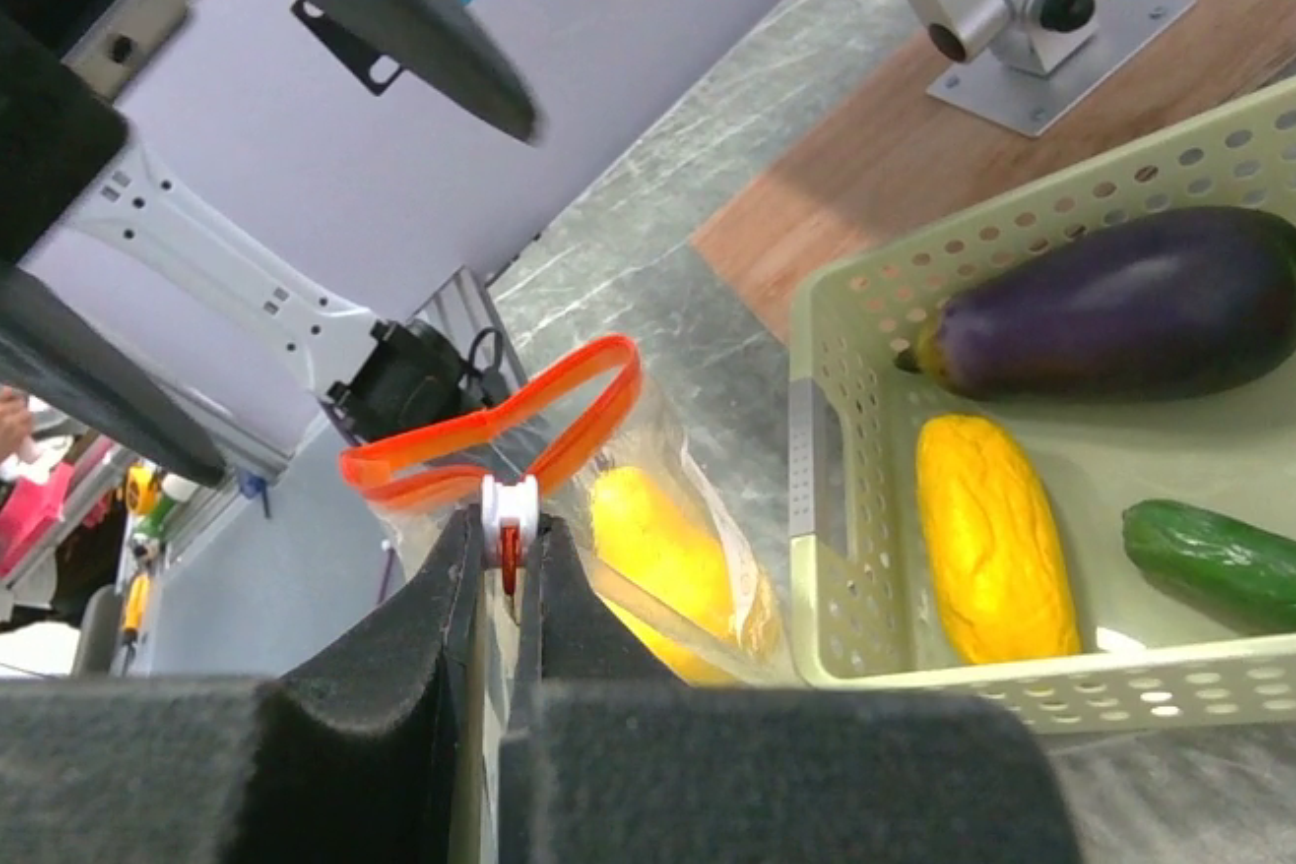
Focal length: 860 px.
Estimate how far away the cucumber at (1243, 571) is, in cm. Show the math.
Real size ~ 3.0 cm
Endpoints: (1228, 614), (1258, 531)
Apparent size = sqrt((1258 - 1228)**2 + (614 - 531)**2) = 88 px
Distance = focal length * real size / apparent size = 860 * 3.0 / 88 = 29.3 cm
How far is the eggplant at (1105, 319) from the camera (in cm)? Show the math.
Real size ~ 6.8 cm
Endpoints: (1099, 230), (1111, 401)
Apparent size = sqrt((1111 - 1099)**2 + (401 - 230)**2) = 171 px
Distance = focal length * real size / apparent size = 860 * 6.8 / 171 = 34.2 cm
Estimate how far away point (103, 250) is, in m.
0.769
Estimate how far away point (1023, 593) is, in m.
0.309
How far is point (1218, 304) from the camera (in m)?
0.301
